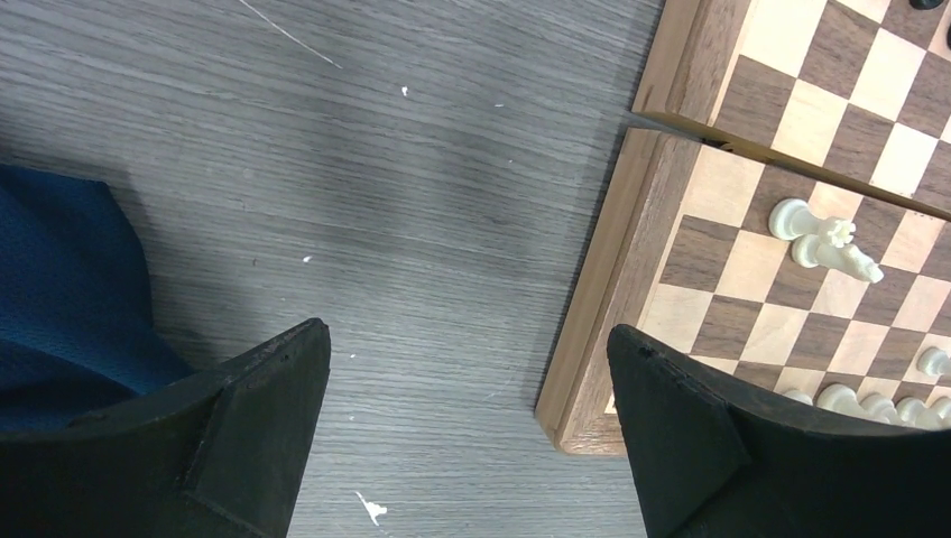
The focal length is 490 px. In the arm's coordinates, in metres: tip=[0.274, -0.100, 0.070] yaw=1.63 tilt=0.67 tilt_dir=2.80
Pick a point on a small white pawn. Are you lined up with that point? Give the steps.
Small white pawn: pixel (932, 363)
Where the gripper would land if it went straight down: (429, 280)
Gap right in the image ≈ 0.272 m
Gap up in the image ≈ -0.061 m
Image right, in the arm's axes = (cos(yaw), sin(yaw)) = (cos(1.63), sin(1.63)) = (-0.059, 0.998)
Image up, in the arm's axes = (-sin(yaw), cos(yaw)) = (-0.998, -0.059)
Move = gap right × image right + gap up × image up = 0.272 × (-0.059, 0.998) + (-0.061) × (-0.998, -0.059) = (0.045, 0.275) m
Target = tip + move = (0.274, -0.100) + (0.045, 0.275) = (0.319, 0.175) m
Length of the move = √(0.045² + 0.275²) = 0.279 m
Lined up (within 0.02 m)? 0.279 ≥ 0.02, so no
